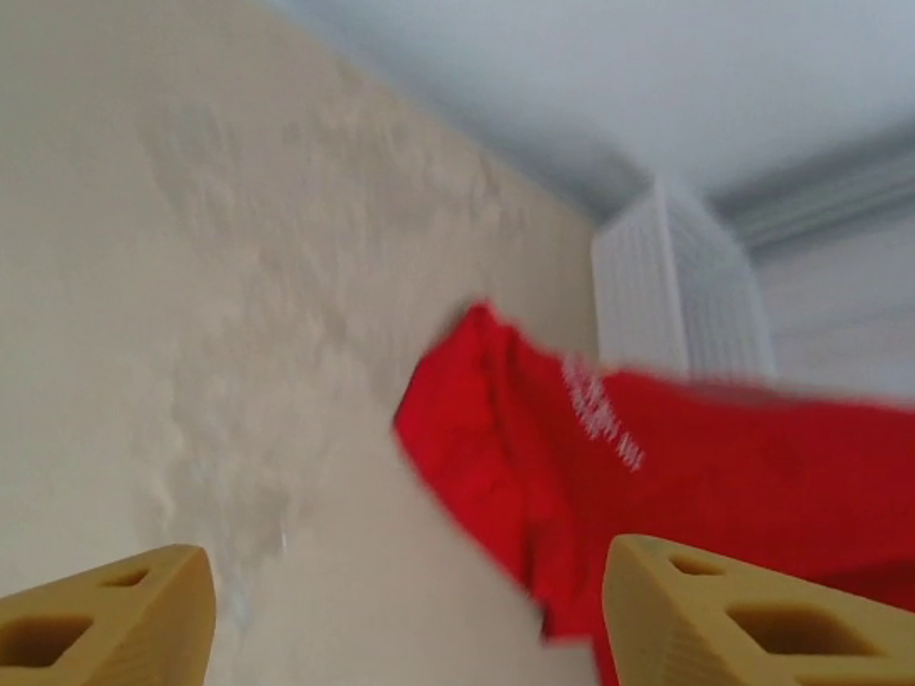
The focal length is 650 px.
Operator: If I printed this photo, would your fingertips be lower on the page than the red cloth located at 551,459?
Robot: yes
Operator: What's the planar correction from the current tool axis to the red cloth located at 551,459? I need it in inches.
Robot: 4.6 inches right / 9.6 inches down
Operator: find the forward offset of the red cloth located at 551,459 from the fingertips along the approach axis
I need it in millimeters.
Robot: 347 millimeters
